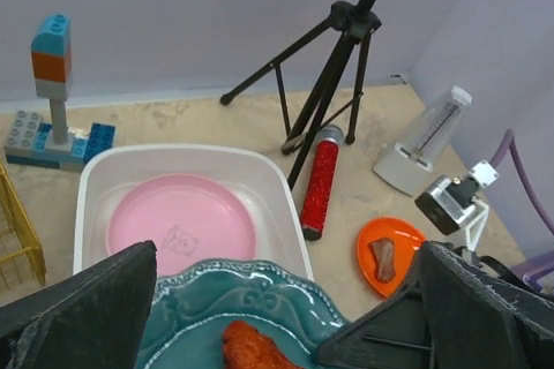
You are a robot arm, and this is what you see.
How far away is the chicken @ column 255, row 363 from the hand's fingertips? -> 16.4 centimeters.
